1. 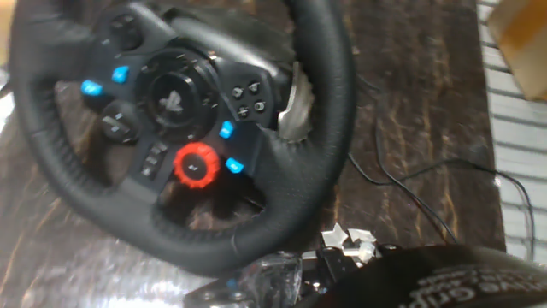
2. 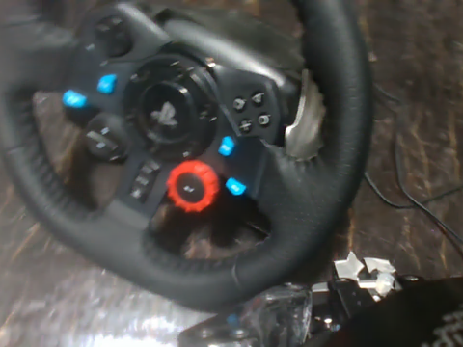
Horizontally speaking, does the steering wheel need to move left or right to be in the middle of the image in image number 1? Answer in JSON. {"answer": "right"}
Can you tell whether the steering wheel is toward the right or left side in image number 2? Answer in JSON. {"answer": "left"}
